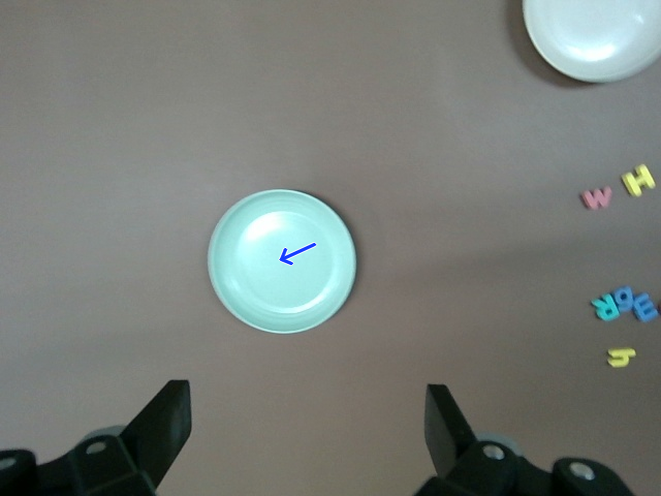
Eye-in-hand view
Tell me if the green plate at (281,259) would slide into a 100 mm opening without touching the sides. No
